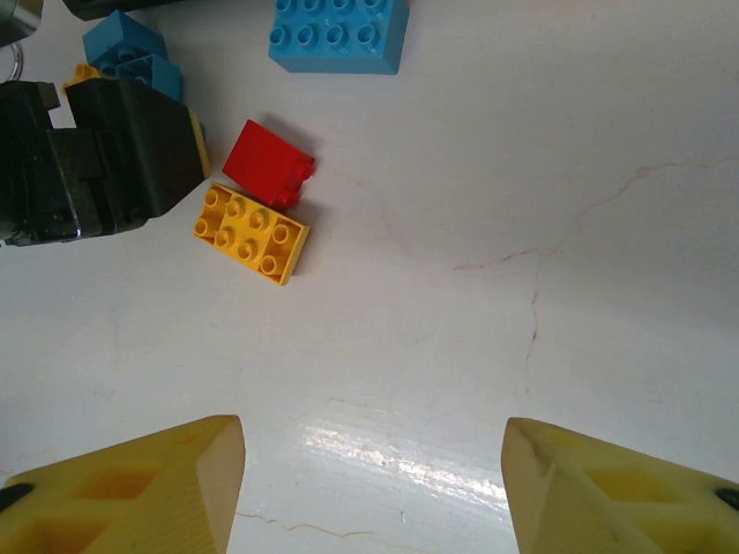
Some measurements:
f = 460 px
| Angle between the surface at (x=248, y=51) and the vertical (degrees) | 90 |
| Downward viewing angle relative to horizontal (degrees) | 66 |
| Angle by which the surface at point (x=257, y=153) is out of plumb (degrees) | 90 |
